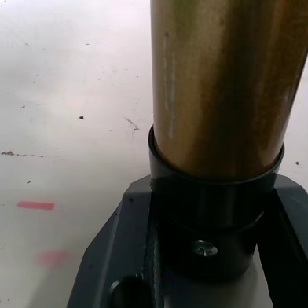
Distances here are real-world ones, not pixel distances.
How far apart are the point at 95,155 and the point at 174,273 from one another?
2.14 inches

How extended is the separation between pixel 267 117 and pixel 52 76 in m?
0.12

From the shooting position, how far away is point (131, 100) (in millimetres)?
144

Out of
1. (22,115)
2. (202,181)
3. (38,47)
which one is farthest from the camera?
(38,47)

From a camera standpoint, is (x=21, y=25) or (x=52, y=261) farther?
(x=21, y=25)

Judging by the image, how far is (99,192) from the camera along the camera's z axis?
108 millimetres

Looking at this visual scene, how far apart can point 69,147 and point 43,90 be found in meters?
0.04

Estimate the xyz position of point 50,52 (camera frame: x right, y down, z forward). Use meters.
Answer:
(-0.055, -0.054, 0.167)

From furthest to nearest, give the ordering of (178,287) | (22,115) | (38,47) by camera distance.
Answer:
(38,47)
(22,115)
(178,287)

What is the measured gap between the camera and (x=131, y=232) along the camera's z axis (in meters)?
0.06

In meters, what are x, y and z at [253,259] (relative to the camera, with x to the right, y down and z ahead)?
(0.030, 0.032, 0.091)

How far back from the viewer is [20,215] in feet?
0.33

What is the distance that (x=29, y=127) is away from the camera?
12.9 cm

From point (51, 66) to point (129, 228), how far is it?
122 mm

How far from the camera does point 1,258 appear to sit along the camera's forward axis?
0.09 m

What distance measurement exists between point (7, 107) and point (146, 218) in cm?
10.0

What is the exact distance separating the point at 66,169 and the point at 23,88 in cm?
5.5

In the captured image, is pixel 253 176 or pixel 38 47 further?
pixel 38 47

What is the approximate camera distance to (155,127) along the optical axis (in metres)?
0.07

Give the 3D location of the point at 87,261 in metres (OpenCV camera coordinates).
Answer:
(-0.013, 0.021, 0.063)

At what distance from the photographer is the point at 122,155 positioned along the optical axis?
0.396 feet

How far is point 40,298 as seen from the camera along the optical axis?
84 mm

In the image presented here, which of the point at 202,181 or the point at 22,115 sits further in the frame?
the point at 22,115
